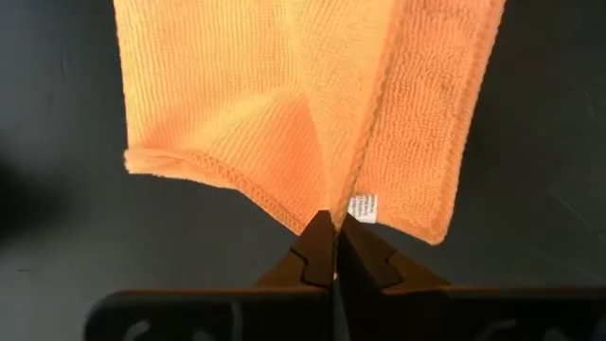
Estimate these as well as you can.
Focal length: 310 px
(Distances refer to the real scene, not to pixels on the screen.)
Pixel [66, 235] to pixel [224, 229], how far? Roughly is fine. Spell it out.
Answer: one hundred four millimetres
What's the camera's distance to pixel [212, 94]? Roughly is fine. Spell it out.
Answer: one hundred twenty-nine millimetres
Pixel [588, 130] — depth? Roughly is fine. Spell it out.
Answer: one hundred twenty-four millimetres
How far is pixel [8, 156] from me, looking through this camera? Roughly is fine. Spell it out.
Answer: one hundred seventy-two millimetres
